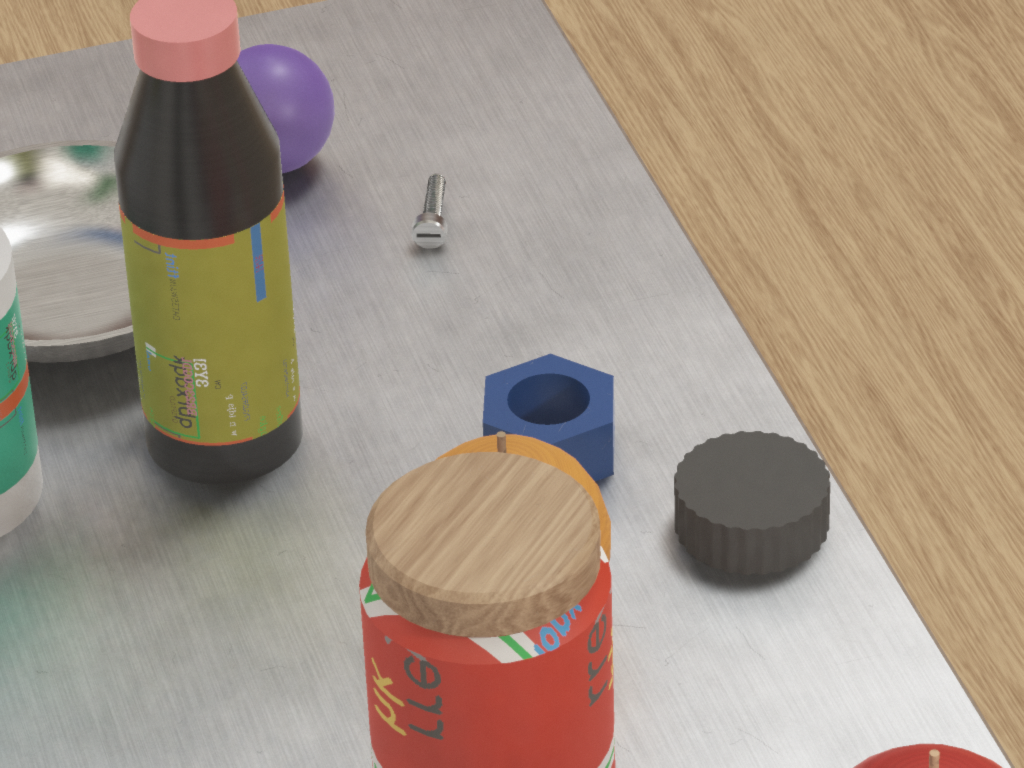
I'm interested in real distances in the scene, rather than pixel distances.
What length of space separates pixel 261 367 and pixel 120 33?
1669 millimetres

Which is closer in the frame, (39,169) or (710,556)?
(710,556)

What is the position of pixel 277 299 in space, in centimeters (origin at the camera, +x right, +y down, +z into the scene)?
(-6.8, -2.5, 115.2)

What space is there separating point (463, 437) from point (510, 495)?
177 millimetres

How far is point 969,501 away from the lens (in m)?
2.361

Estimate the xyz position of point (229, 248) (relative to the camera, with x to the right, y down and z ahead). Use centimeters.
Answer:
(-8.1, -3.9, 112.8)

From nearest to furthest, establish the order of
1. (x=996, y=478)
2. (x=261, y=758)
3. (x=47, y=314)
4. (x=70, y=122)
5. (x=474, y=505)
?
(x=474, y=505) → (x=261, y=758) → (x=47, y=314) → (x=70, y=122) → (x=996, y=478)

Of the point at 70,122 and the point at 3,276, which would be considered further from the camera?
the point at 70,122

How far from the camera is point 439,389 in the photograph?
3.979 feet

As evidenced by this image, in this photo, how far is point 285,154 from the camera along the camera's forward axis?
1285 mm

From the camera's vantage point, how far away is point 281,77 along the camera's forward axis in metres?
1.280

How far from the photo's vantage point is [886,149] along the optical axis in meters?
2.654

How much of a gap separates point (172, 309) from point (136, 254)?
0.019 metres

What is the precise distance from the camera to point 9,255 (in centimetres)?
112.8

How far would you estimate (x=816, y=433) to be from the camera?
7.930 feet

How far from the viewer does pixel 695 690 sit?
3.614 feet

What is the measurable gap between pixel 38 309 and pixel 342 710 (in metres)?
0.211
